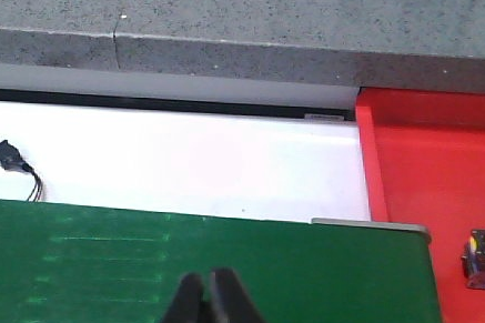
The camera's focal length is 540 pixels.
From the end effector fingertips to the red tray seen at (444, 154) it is 43 centimeters.
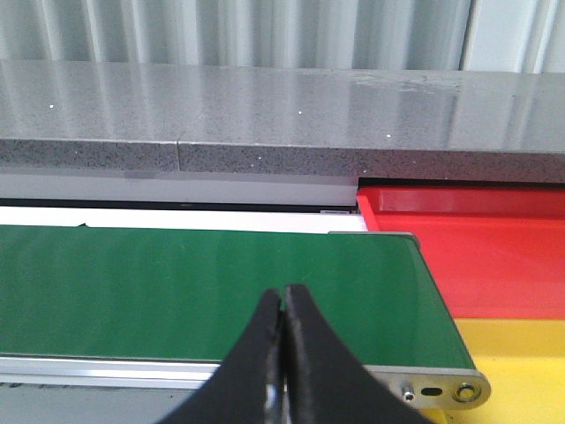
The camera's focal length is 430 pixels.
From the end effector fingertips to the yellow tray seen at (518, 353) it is 30 centimeters.
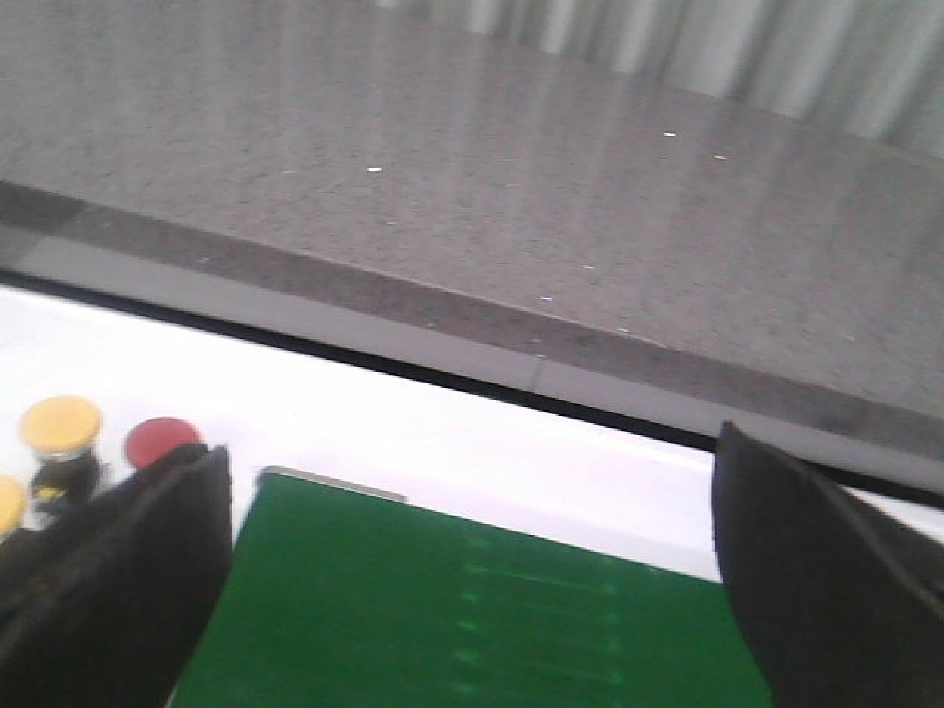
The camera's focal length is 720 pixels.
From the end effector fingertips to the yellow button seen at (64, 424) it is 34 centimeters.
